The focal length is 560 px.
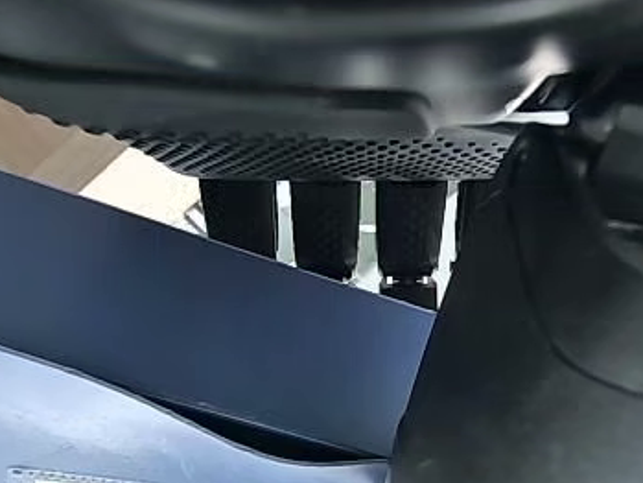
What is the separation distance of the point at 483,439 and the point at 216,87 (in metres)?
0.05

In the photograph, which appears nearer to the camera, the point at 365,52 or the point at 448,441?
the point at 365,52

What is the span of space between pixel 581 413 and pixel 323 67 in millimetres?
46

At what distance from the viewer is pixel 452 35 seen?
5.3 cm

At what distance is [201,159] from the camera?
0.321 feet

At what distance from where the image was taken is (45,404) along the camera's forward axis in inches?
4.52

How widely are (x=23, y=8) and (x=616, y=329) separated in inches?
2.50

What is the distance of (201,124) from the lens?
67 mm

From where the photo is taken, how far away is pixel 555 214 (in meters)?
0.06

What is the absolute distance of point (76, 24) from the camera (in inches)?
2.19

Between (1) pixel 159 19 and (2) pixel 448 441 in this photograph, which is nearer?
(1) pixel 159 19

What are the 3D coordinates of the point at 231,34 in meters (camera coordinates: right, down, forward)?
(-0.008, -0.019, 0.054)

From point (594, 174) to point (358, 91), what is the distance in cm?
2.5

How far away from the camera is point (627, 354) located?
0.05 metres

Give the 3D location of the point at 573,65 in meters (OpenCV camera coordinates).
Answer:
(0.025, -0.018, 0.055)

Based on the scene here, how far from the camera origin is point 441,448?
0.08 metres

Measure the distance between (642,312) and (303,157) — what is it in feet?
0.20

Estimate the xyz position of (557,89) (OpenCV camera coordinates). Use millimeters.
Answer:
(26, -17, 60)

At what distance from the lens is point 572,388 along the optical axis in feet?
0.19
